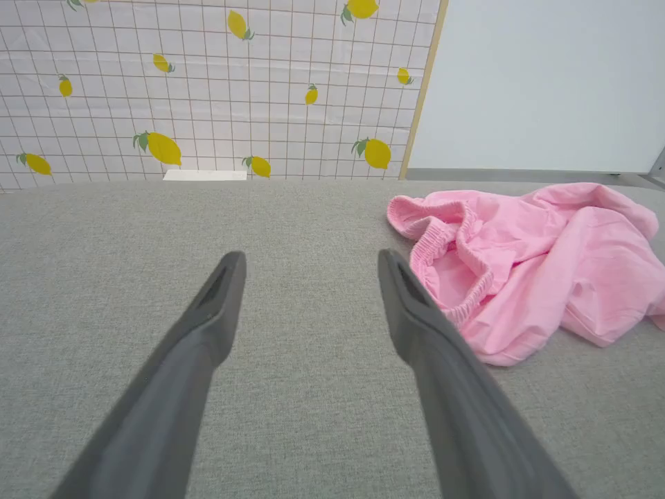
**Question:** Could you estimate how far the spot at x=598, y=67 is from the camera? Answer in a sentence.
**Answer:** The camera is 1.155 m from the spot at x=598, y=67.

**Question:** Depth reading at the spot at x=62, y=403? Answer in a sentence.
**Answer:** The spot at x=62, y=403 sits about 0.182 m away.

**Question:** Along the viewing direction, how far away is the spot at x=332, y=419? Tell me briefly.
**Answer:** Looks like 0.202 m.

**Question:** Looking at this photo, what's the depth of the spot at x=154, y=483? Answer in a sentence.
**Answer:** The spot at x=154, y=483 sits about 0.052 m away.

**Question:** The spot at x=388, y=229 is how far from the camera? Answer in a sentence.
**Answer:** I'd estimate 0.362 m.

